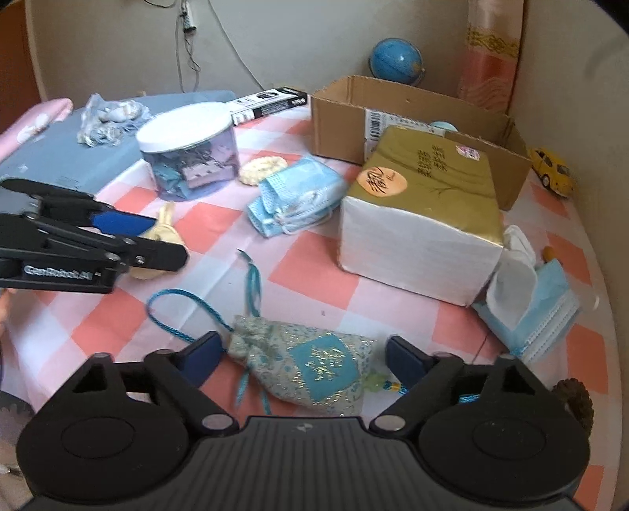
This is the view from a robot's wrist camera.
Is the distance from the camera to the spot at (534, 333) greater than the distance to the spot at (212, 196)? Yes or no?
no
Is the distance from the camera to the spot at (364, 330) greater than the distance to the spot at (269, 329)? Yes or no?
yes
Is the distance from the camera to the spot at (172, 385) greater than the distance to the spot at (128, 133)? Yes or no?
no
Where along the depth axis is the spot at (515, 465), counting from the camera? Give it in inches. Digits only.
1.4
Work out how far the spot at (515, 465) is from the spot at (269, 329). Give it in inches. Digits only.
4.4
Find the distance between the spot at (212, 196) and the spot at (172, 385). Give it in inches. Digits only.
9.0
